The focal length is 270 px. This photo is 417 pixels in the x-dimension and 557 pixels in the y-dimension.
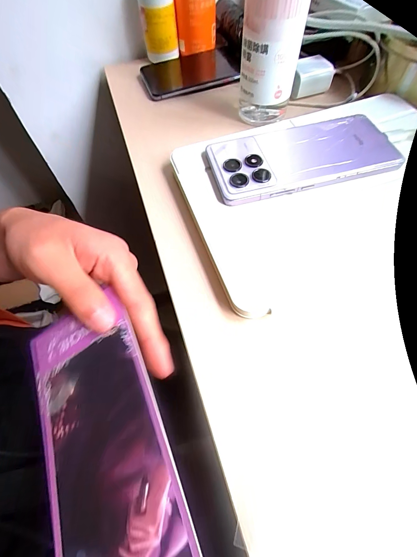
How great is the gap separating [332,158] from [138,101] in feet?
0.832

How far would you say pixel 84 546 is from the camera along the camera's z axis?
0.119 m

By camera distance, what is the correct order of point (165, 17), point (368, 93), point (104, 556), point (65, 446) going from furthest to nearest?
point (165, 17), point (368, 93), point (65, 446), point (104, 556)

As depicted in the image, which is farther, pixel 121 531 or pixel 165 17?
pixel 165 17

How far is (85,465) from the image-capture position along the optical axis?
0.447ft

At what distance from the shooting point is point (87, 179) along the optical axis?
0.539 m

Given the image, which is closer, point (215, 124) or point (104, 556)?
point (104, 556)

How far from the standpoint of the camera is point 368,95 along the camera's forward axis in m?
0.288

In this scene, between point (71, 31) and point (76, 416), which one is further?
point (71, 31)

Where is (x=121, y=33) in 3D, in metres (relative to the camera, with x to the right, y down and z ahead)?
(-0.119, -0.334, 0.363)

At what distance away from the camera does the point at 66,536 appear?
0.125m

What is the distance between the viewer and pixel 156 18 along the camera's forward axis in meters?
0.319

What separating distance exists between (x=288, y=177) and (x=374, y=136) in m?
0.097

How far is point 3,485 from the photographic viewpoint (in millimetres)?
238

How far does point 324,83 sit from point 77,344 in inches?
14.75

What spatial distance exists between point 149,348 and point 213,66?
0.443m

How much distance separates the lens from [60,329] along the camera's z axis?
0.593 ft

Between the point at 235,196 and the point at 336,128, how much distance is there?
0.415 feet

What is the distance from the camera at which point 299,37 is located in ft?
0.762

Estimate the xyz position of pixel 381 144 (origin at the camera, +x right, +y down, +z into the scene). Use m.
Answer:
(0.152, -0.118, 0.233)

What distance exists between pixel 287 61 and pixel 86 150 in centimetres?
38.8

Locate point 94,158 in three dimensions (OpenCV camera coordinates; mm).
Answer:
(-218, -229, 508)

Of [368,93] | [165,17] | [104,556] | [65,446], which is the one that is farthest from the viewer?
[165,17]
